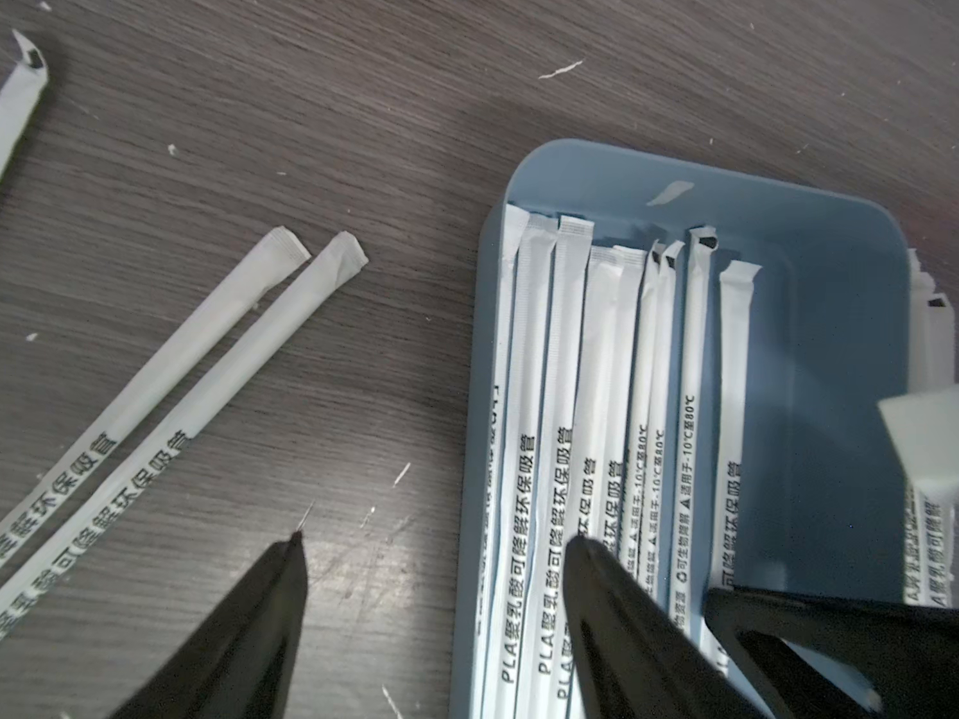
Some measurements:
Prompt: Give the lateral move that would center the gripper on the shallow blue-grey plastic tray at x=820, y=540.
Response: right 18.0 centimetres

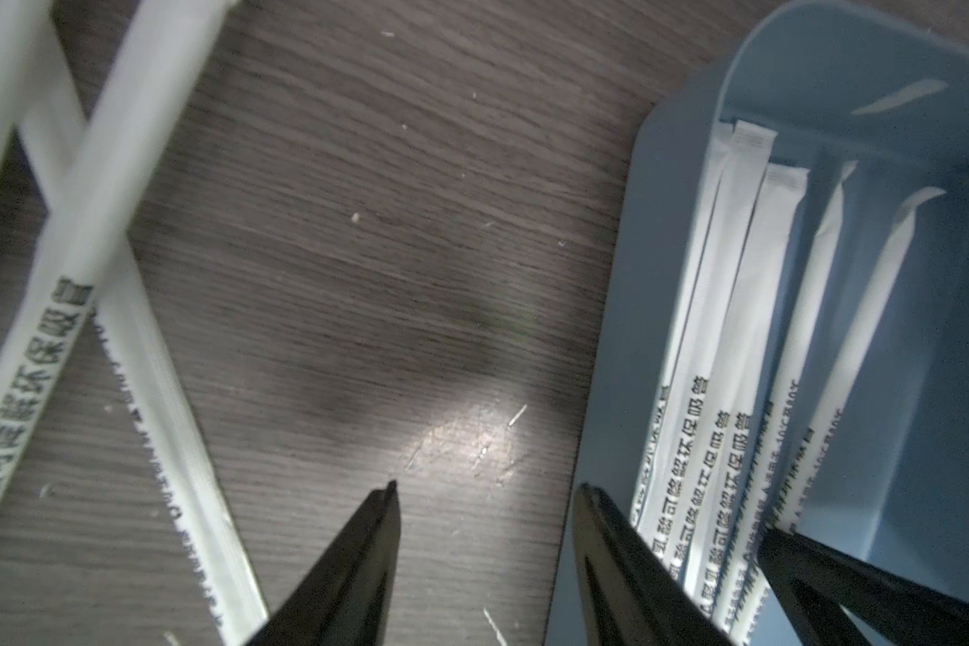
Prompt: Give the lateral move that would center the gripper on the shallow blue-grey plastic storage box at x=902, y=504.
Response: right 19.5 centimetres

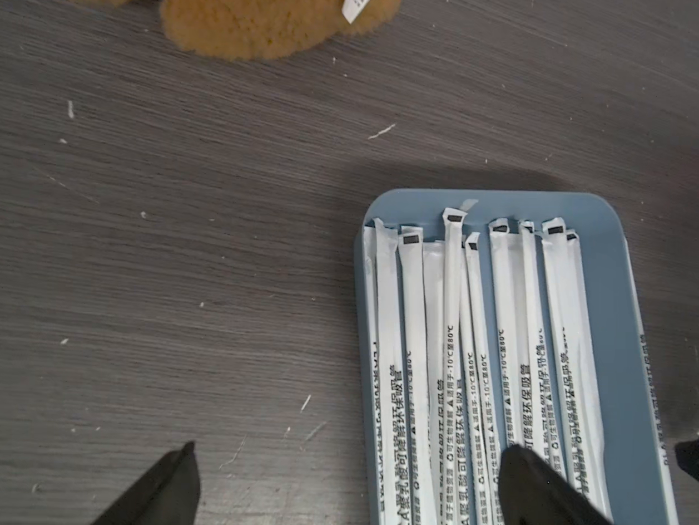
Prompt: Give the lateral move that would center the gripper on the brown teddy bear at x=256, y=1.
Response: left 4.3 centimetres

